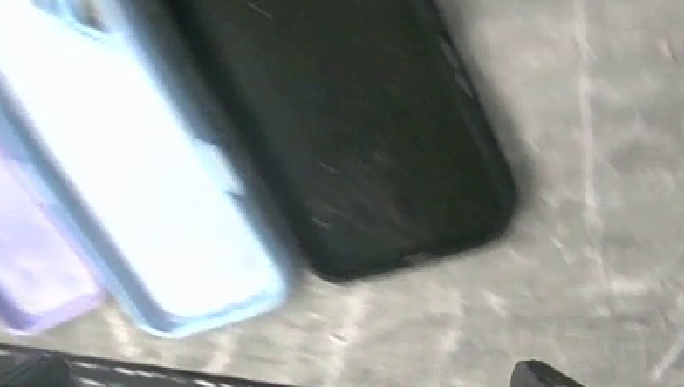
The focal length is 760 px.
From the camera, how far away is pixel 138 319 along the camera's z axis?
0.987 feet

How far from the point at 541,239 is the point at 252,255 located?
4.04 inches

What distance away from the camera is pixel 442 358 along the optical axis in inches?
10.57

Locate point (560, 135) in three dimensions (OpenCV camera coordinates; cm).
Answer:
(6.2, -1.6, 22.0)

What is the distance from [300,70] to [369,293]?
0.08 metres

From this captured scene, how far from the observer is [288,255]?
10.70 inches

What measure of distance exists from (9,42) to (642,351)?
0.24m

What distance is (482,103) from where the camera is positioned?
22.4 cm

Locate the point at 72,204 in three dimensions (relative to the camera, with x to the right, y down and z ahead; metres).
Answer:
(-0.106, 0.005, 0.294)

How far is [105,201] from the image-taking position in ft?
0.94

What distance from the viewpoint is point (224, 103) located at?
0.25 m

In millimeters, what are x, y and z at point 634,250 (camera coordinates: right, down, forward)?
(87, 17, 227)

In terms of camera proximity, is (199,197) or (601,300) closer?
(601,300)

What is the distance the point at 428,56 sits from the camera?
0.725ft

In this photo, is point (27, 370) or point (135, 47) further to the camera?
point (135, 47)

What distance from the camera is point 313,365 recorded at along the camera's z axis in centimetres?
29.1

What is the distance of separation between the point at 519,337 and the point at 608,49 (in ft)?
0.32

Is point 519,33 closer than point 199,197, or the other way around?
point 519,33

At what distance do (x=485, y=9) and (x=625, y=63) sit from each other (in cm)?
3.9

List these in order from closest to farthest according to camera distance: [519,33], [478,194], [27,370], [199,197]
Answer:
[27,370] → [519,33] → [478,194] → [199,197]

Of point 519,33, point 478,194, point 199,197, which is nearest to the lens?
point 519,33

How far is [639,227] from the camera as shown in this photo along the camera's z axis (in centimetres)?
22.4

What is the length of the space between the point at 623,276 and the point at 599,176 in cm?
3.4
